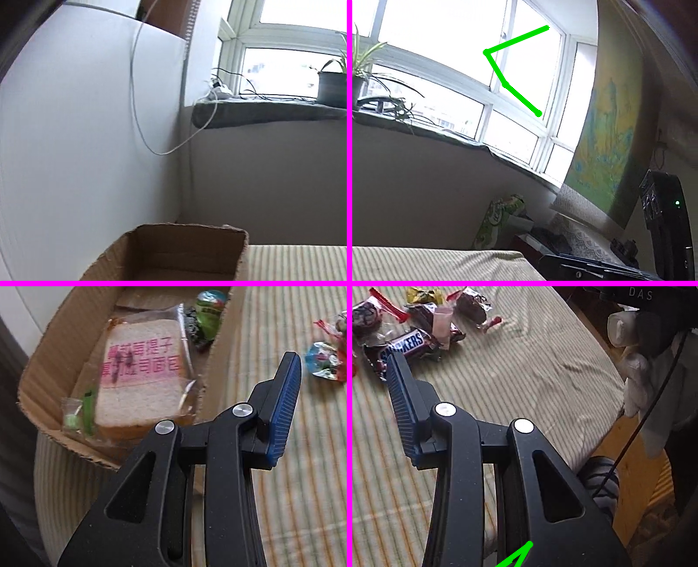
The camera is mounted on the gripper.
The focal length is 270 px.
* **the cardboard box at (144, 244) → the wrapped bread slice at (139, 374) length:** 197 millimetres
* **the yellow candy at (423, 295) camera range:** 341 millimetres
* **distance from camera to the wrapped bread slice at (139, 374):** 150 millimetres
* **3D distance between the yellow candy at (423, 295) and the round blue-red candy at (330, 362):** 171 millimetres
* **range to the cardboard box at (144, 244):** 268 millimetres
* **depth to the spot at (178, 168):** 589 millimetres
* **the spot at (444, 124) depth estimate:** 1389 millimetres
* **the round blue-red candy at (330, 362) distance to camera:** 227 millimetres
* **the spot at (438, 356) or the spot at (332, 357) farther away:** the spot at (438, 356)
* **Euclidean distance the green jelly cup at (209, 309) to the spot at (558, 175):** 2513 millimetres
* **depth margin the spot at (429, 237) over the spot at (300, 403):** 762 millimetres
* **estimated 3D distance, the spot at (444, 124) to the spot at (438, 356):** 1681 millimetres
